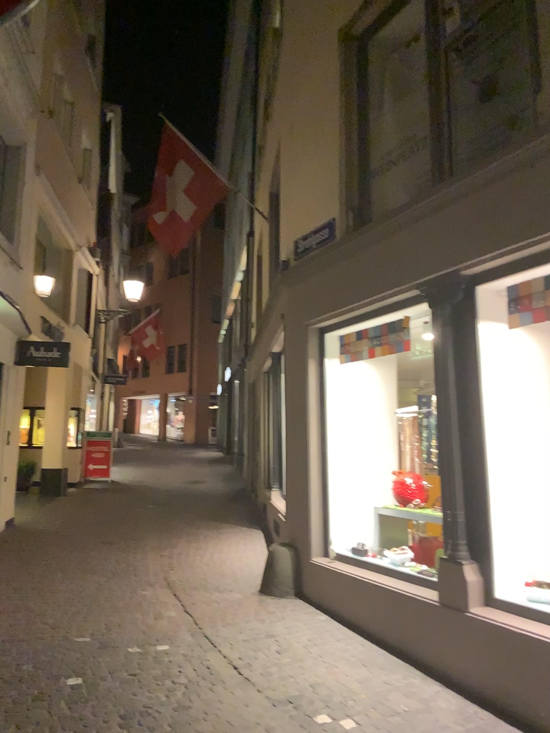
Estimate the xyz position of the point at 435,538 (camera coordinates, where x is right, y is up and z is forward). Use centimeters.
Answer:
(130, -145, 492)

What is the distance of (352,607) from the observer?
16.2ft

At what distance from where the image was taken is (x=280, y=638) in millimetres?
4637

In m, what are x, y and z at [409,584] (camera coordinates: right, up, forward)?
(1.02, -1.69, 4.56)

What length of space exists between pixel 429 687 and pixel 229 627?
5.33ft

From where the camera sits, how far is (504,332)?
172 inches

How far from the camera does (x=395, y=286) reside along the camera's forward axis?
191 inches

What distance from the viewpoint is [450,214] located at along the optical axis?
4.28 m

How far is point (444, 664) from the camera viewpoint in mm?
4043

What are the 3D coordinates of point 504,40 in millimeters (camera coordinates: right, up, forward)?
(1527, 2112, 4039)

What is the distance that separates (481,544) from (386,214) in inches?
102

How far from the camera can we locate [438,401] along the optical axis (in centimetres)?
442

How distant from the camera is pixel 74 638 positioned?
14.6ft

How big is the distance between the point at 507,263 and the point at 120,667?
365 centimetres

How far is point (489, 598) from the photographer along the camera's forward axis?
4020 millimetres

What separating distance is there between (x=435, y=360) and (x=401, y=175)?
157cm

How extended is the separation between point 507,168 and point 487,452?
6.25 feet
